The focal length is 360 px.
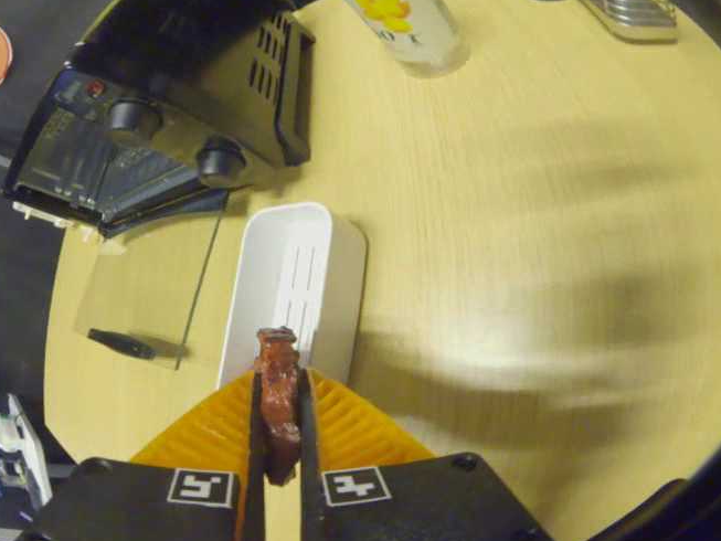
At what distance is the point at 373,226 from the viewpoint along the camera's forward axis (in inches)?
9.36

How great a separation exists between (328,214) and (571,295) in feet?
0.47

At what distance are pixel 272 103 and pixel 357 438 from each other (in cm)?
25.1

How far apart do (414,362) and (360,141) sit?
187 millimetres

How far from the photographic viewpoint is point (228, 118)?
7.51 inches

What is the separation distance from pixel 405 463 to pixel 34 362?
1301 mm

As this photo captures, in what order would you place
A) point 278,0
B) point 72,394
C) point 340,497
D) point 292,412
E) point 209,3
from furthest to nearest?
point 72,394 > point 278,0 > point 209,3 > point 292,412 > point 340,497

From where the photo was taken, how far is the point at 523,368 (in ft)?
0.56

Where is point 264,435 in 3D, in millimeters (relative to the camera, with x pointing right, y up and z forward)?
(-27, -62, 101)

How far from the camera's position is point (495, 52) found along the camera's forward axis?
0.21 meters

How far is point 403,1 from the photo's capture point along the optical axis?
0.16m

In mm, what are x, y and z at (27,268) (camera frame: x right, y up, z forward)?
(-897, -23, 645)

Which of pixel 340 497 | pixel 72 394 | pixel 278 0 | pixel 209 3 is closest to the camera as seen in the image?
pixel 340 497

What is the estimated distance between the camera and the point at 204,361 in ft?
0.94

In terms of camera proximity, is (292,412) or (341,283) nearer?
(292,412)

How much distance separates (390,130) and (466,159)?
69 millimetres

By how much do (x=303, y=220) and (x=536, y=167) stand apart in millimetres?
154

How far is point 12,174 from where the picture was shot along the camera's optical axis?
22.2cm

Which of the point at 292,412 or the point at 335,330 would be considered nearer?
the point at 292,412

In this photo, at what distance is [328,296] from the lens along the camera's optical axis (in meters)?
0.18

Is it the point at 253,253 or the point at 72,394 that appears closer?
the point at 253,253

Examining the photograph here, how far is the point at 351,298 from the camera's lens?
0.682ft

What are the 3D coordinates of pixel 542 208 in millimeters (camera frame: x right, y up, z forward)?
(109, 37, 184)
